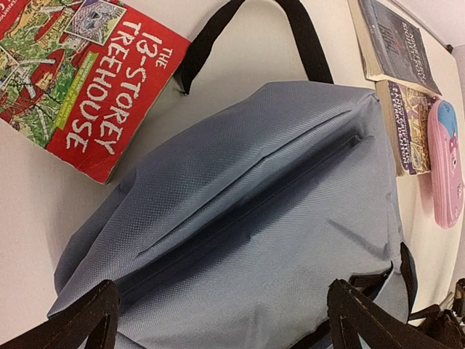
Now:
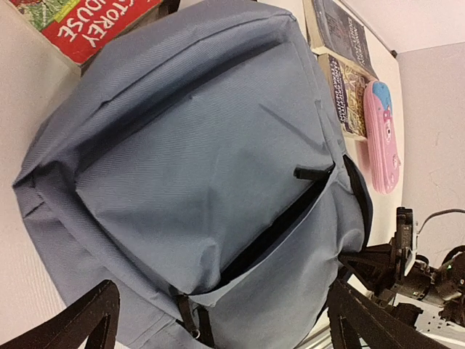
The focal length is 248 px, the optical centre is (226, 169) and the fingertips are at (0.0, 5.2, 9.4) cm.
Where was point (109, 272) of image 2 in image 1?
out of view
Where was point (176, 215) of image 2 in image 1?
[220, 334]
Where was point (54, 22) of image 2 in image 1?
[57, 131]
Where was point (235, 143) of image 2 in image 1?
[292, 262]
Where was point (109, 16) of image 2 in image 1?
[120, 104]
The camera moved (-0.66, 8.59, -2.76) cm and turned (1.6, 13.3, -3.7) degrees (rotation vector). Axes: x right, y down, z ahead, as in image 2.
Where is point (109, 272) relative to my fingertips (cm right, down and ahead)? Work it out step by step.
Same point in image 1: out of view, so can't triangulate
Depth by eye ~ 16.5 cm
Right of the camera ~ -9.0 cm
Down from the camera ~ 7.8 cm
Offset = (right, down, depth) - fingertips = (-9.0, 7.8, 16.5) - (0.0, 5.2, 9.4) = (-9.0, 2.6, 7.1) cm
Between the fingers? no
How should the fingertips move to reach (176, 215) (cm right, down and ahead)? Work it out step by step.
Same point in image 1: (220, 334)
Lens distortion: too large to triangulate
Depth by eye ~ 17.9 cm
Right of the camera = (x - centre x) * depth / focal length = (176 - 226) * 17.9 / 248 = -3.6 cm
Down from the camera = (y - centre y) * depth / focal length = (215 - 169) * 17.9 / 248 = 3.3 cm
Offset = (right, down, depth) - fingertips = (-3.6, 3.3, 17.9) - (0.0, 5.2, 9.4) = (-3.6, -1.9, 8.5) cm
Between the fingers? no
